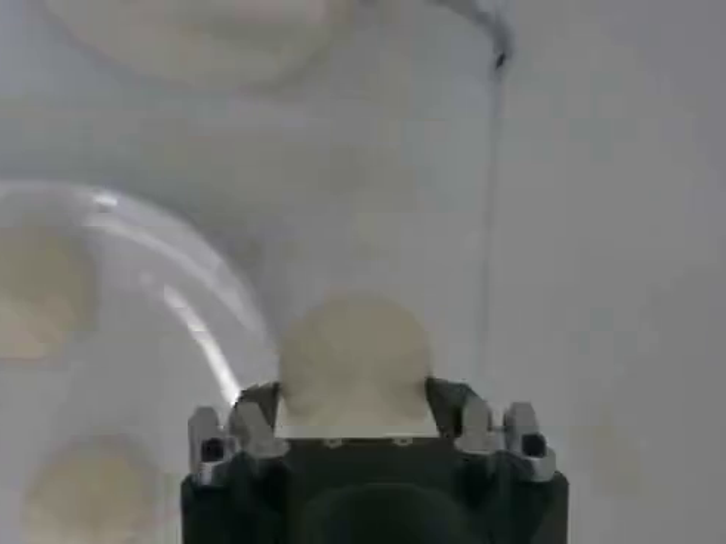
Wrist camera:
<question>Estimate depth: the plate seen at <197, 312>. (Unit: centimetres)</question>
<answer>34.7 cm</answer>
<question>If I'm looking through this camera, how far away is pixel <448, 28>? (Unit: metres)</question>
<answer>0.494 m</answer>
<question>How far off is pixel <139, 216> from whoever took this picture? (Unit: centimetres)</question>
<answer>32.3 cm</answer>
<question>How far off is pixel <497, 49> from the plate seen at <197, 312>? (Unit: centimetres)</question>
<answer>41.1 cm</answer>
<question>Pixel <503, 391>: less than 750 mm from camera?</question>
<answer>Yes</answer>
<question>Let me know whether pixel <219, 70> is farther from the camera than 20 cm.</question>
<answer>Yes</answer>
